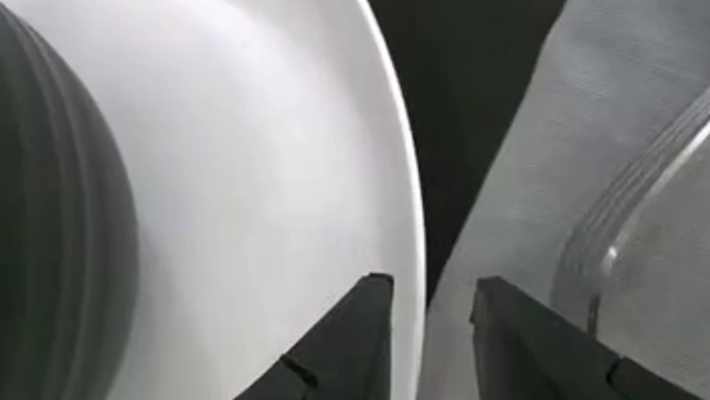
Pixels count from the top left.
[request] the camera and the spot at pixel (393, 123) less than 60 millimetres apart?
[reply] Nope
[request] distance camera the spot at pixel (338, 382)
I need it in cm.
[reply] Approximately 6.9 centimetres.
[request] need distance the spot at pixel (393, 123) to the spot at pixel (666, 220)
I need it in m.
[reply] Close to 0.057 metres.
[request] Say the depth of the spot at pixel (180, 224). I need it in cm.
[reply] Around 18.0 centimetres.
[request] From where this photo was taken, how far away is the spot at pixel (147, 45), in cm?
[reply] Depth: 19.3 centimetres.
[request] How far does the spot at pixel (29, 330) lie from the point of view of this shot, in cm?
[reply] Maybe 12.1 centimetres.
